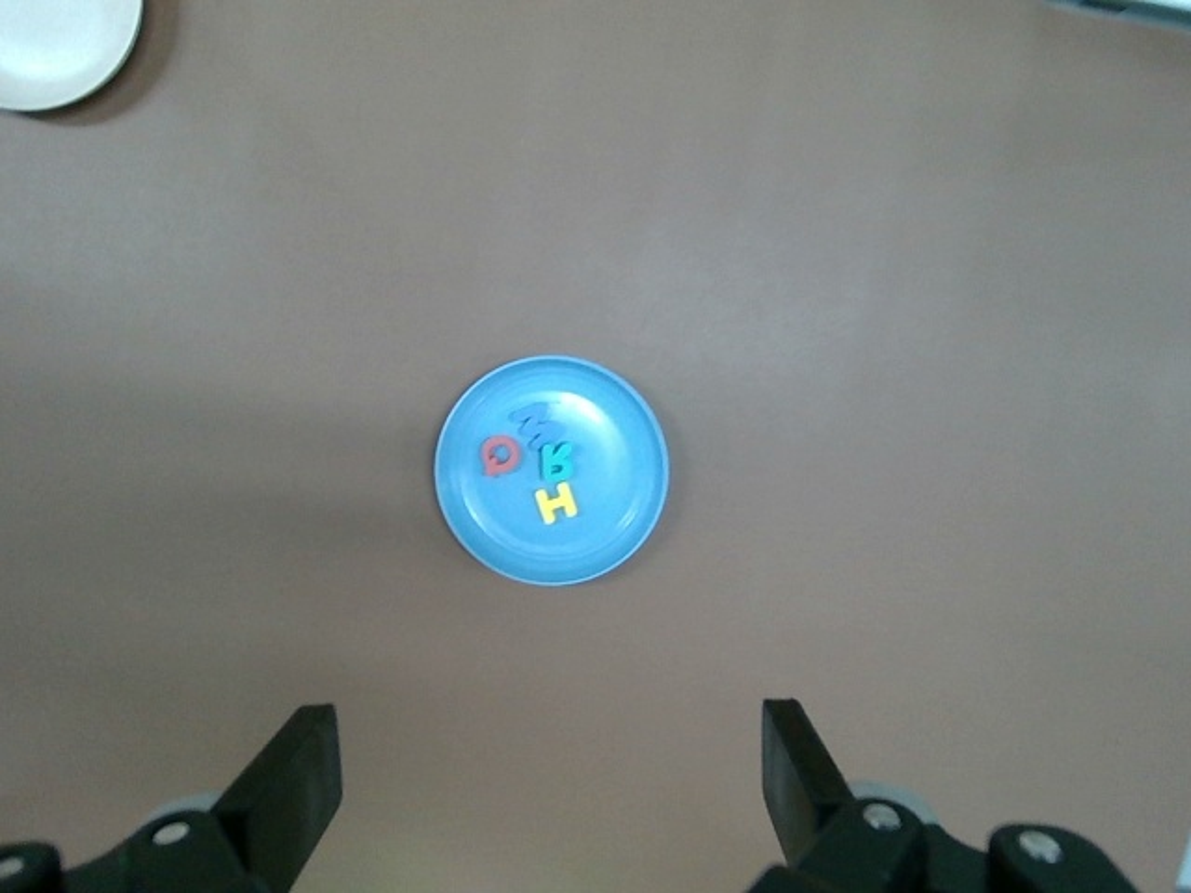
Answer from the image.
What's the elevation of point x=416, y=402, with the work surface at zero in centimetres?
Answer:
Its height is 0.0 centimeters.
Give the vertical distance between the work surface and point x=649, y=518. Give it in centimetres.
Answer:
Its height is 1.9 centimeters.
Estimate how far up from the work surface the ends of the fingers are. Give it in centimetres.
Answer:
The drop is 47.4 centimeters.
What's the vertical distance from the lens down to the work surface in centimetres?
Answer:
The camera is at 63.0 centimeters.
